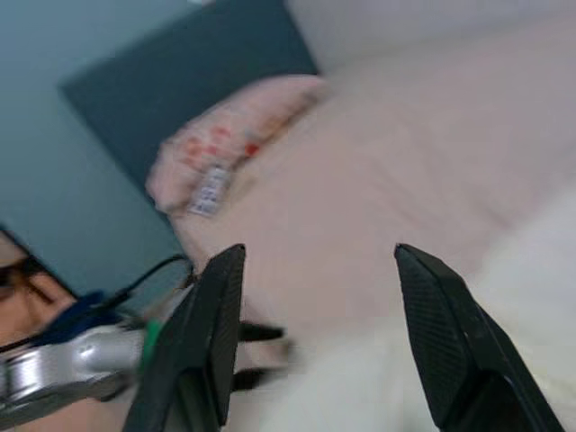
additional distance the pink pillow seen at (229, 148) beyond the point at (496, 385) (m):
0.97
the point at (197, 235) depth (m):
0.85
direct distance the point at (207, 376)–the pink pillow seen at (229, 148) (m):
1.00
the point at (445, 185) depth value (m):
0.48
the point at (207, 376) observed depth (m):
0.07
